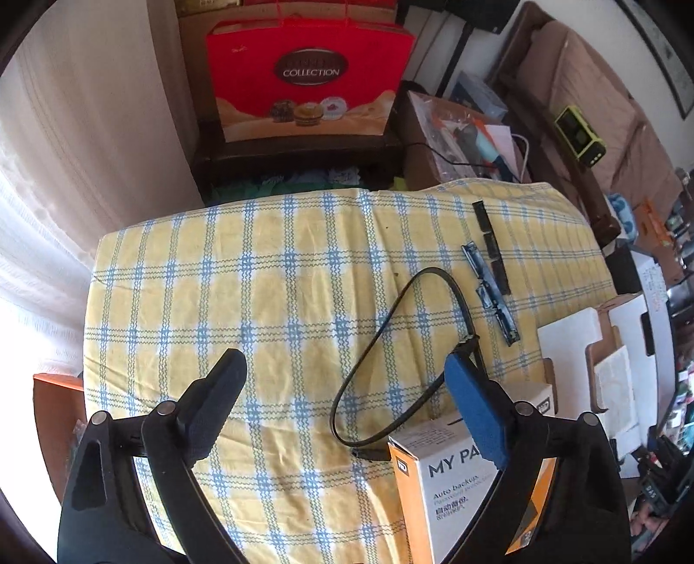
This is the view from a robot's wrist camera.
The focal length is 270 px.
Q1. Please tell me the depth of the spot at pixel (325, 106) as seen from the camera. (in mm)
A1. About 413 millimeters from the camera.

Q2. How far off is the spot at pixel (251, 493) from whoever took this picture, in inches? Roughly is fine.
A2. Depth: 5 inches.

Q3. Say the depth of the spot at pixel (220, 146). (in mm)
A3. About 435 millimeters from the camera.

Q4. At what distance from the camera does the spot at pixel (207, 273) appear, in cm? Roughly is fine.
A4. Depth: 16 centimeters.

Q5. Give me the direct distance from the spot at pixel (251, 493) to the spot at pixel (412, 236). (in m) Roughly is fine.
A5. ~0.21 meters

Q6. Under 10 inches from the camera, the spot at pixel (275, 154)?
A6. No.

